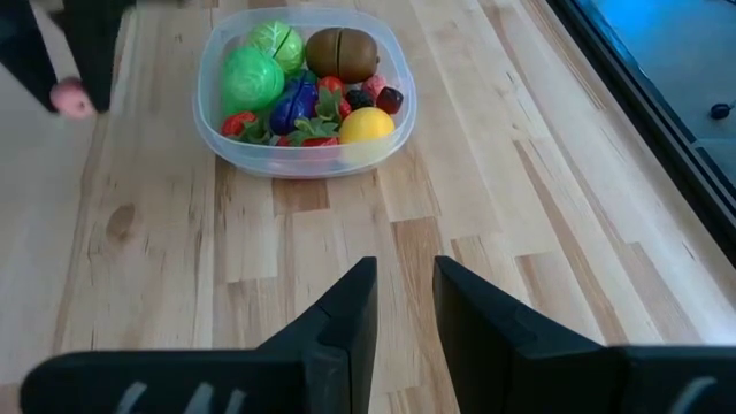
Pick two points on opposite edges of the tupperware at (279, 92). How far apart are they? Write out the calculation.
Real size ≈ 17.1 cm
Opposite edges: (196, 92), (415, 92)
Size in pixels = 415 − 196 = 219 px
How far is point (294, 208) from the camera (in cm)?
29.3
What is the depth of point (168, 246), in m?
0.267
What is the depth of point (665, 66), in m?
2.119
